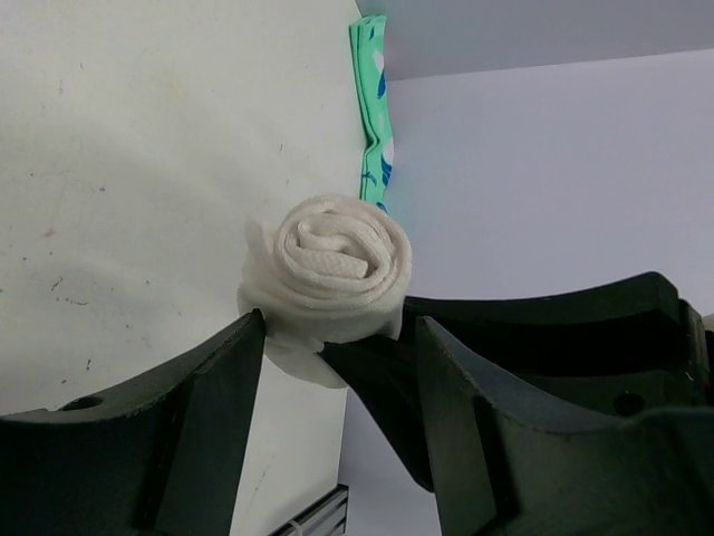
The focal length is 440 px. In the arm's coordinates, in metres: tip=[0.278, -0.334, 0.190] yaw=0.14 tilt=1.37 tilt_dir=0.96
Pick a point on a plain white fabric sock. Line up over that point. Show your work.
Plain white fabric sock: pixel (328, 276)
Where the gripper would land: (313, 320)
Gap right in the picture: about -0.008 m (as if seen from straight overhead; perspective puts the point's pixel right of the landing spot)
Gap up in the picture: about 0.016 m
Picture right, in the arm's axes = (cos(yaw), sin(yaw)) = (cos(0.14), sin(0.14)) = (0.990, 0.140)
Picture up, in the arm's axes = (-sin(yaw), cos(yaw)) = (-0.140, 0.990)
Move = gap right * picture right + gap up * picture up = -0.008 * (0.990, 0.140) + 0.016 * (-0.140, 0.990) = (-0.010, 0.015) m
Target = tip + move = (0.278, -0.334) + (-0.010, 0.015) = (0.268, -0.319) m
Length of the move = sqrt((-0.010)^2 + 0.015^2) = 0.018 m
Lined up before moving (within 0.02 m)? 0.018 < 0.02, so yes
